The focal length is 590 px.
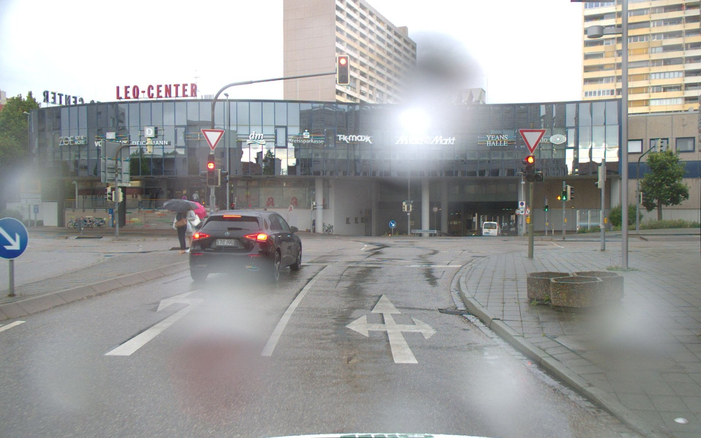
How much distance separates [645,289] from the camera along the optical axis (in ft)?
33.5

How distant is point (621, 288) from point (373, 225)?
63.0 m

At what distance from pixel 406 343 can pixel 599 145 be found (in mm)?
55630

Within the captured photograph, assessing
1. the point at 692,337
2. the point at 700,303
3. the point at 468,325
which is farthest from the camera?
the point at 700,303

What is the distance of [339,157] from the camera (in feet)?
191

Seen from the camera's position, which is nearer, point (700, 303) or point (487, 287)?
point (700, 303)

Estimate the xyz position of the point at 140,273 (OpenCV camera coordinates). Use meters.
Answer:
(-4.41, 1.14, 12.05)

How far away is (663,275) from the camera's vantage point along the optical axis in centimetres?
1204

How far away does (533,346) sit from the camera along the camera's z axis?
22.0ft

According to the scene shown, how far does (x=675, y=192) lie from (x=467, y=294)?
2137 inches

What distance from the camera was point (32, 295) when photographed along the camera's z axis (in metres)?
8.72

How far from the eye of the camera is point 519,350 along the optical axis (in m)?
6.81

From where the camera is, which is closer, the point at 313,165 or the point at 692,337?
the point at 692,337

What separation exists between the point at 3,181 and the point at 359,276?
7005cm

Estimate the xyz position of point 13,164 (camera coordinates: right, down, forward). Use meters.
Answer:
(-41.03, -5.86, 70.64)

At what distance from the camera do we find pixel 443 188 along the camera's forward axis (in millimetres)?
69813

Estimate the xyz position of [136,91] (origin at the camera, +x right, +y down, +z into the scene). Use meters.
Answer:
(-21.76, -11.71, 58.41)

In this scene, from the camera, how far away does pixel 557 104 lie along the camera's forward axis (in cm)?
5811

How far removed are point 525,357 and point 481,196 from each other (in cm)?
6380

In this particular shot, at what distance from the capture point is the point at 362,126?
58.9 meters

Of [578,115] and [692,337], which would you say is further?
[578,115]

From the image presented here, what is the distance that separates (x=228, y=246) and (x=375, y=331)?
5.11m

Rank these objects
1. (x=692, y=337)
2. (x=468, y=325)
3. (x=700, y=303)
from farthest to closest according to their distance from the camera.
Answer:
(x=700, y=303) > (x=468, y=325) > (x=692, y=337)
